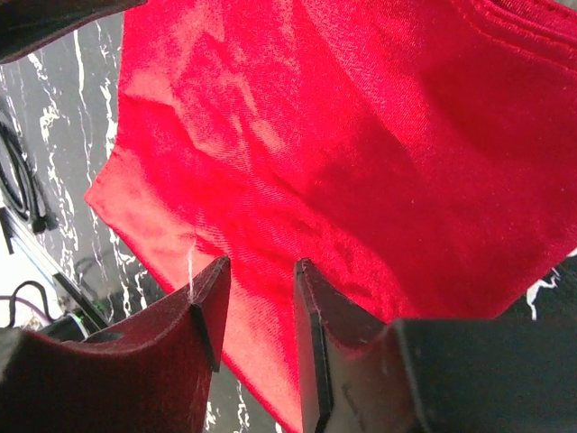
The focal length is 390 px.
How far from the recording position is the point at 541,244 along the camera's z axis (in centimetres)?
11.9

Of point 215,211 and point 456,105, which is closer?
point 456,105

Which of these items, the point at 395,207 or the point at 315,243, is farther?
the point at 315,243

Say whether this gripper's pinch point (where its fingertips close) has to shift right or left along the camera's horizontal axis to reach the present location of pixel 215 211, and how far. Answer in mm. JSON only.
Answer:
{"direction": "left", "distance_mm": 31}

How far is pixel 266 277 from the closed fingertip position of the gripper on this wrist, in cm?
6.8

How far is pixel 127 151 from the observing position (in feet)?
0.886

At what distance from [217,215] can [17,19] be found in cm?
12.8

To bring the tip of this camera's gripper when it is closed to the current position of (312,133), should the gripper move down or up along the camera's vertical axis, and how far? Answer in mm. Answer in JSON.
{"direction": "up", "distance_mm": 54}

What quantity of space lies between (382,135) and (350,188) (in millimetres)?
26

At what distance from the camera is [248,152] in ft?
0.640

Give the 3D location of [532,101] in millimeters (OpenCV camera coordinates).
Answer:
(68, -32, 109)

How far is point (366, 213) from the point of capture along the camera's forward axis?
0.159m

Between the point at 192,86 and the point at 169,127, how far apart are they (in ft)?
0.115

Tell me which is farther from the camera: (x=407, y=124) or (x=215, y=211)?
(x=215, y=211)

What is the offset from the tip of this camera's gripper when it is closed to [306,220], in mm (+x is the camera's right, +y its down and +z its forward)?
(20, -17, 35)

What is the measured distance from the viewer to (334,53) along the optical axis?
0.484 ft

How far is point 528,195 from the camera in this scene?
0.384 ft

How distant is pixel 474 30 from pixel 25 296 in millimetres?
667

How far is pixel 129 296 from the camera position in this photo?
0.375 metres

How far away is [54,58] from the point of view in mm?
311

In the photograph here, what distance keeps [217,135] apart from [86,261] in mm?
302

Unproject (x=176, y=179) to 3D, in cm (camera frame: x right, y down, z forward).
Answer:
(-7.0, -2.3, 24.4)

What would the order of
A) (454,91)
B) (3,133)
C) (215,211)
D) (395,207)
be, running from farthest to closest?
1. (3,133)
2. (215,211)
3. (395,207)
4. (454,91)

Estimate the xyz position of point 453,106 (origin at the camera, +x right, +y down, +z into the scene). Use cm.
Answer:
(5.2, -3.5, 12.5)

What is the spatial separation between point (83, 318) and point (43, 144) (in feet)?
0.715

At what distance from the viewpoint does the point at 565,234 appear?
0.372ft

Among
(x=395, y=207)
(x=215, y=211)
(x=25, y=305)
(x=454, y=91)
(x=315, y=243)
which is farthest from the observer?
(x=25, y=305)
